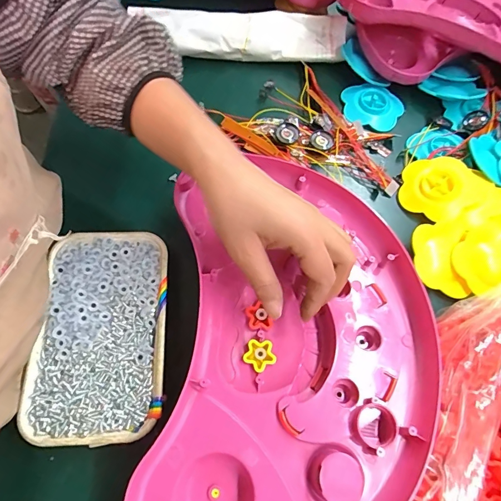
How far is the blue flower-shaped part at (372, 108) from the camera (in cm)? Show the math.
Edges: (343, 108), (404, 108)
Physical size ≈ 7.9 cm
Apparent size = 404 - 343 = 61 px
Focal length ≈ 370 px
Distance = focal length * physical size / apparent size = 370 * 7.9 / 61 = 47.9 cm
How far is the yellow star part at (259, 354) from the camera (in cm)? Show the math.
Edges: (258, 340), (258, 373)
Physical size ≈ 2.8 cm
Apparent size = 373 - 340 = 33 px
Distance = focal length * physical size / apparent size = 370 * 2.8 / 33 = 31.4 cm
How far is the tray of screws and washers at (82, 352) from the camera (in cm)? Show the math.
Edges: (97, 232), (89, 447)
Physical size ≈ 18.7 cm
Apparent size = sqrt((97 - 89)^2 + (447 - 232)^2) = 215 px
Distance = focal length * physical size / apparent size = 370 * 18.7 / 215 = 32.2 cm
